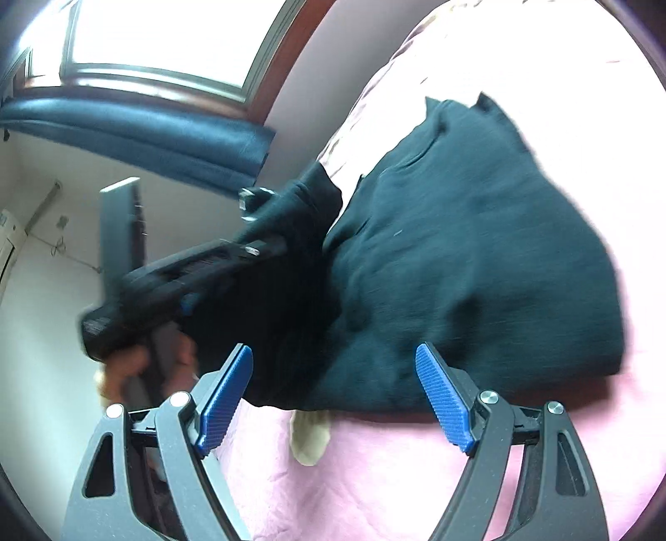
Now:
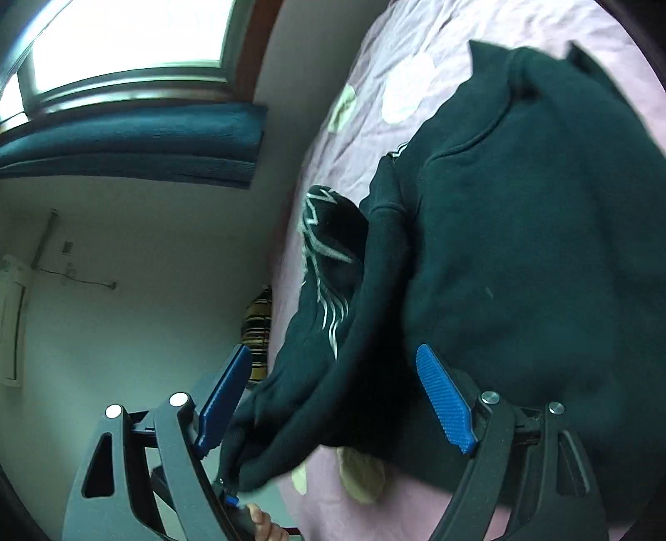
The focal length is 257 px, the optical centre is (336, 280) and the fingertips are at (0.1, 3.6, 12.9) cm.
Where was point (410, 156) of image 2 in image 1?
[373, 176]
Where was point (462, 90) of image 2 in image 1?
[415, 130]
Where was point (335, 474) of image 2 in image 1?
[285, 444]
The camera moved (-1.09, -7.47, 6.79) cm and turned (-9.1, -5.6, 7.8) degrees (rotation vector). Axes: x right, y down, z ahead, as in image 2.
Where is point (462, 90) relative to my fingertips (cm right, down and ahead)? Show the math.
Match in image 1: (415, 130)
Lens distortion: too large to triangulate
Depth by eye ≈ 12.9 cm
Right of the camera ≈ 9.1 cm
Down from the camera ≈ -13.6 cm
Offset = (right, down, depth) - fingertips = (9.1, -13.6, 12.9) - (0.1, 3.6, 12.9) = (9.0, -17.2, 0.0) cm
Would the fingertips close on that exact spot? no
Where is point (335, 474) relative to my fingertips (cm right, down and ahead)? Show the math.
Match in image 1: (285, 444)
Lens distortion: too large to triangulate
Depth by eye ≈ 27.1 cm
Right of the camera ≈ -0.1 cm
Down from the camera ≈ 25.9 cm
Offset = (right, down, depth) - fingertips = (-0.1, 25.9, 27.1) - (0.1, 3.6, 12.9) = (-0.2, 22.3, 14.2) cm
Would the fingertips close on that exact spot? no
